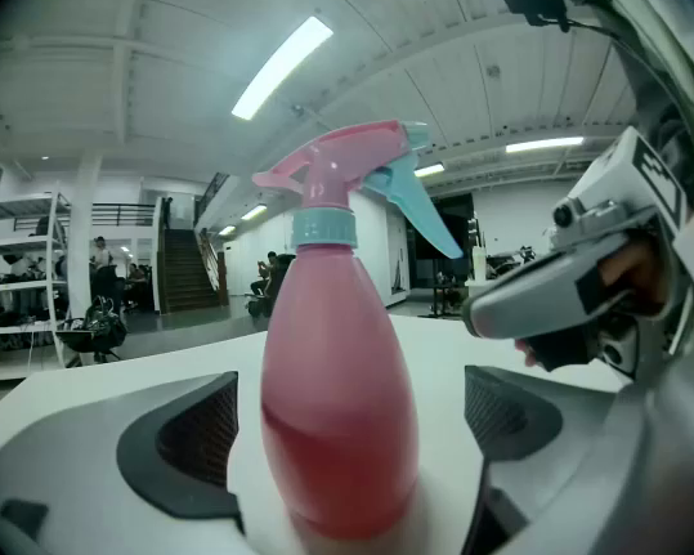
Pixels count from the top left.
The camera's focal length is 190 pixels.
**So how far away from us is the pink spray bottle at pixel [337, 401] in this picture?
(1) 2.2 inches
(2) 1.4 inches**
1

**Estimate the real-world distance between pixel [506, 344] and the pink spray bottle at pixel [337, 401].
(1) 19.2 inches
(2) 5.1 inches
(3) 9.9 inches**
1

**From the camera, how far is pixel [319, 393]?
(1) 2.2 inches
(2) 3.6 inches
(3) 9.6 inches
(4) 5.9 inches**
1

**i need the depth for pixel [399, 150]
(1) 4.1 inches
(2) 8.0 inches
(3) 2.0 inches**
1

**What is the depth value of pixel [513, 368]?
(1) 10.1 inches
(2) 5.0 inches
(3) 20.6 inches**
1

